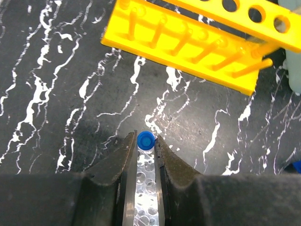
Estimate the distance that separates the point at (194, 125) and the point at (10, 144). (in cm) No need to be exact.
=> 25 centimeters
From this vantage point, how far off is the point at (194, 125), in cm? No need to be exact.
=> 30 centimeters
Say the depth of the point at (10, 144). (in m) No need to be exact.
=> 0.26 meters
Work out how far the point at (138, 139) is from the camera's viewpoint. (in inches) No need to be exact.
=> 5 inches
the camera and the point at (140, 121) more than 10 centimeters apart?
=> yes
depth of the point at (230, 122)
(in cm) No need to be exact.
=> 31 centimeters
